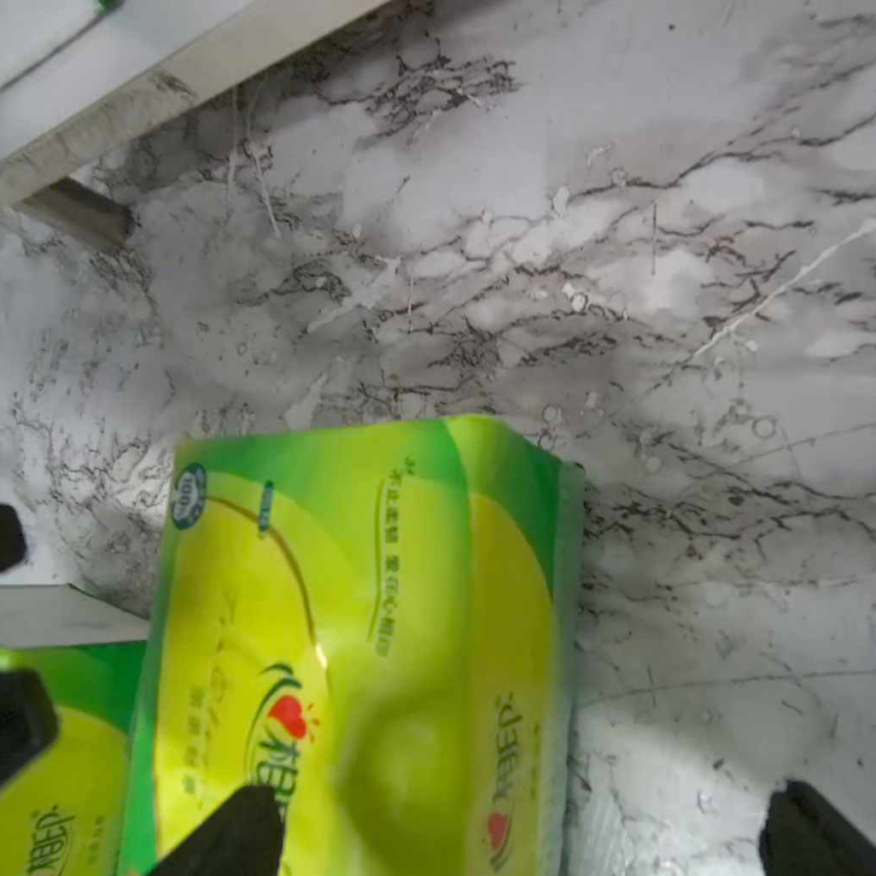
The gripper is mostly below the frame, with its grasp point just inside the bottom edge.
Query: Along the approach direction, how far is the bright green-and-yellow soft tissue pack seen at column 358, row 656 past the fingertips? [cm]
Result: 2 cm
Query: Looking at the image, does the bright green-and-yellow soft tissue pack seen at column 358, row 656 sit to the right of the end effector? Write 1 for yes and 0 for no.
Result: 0
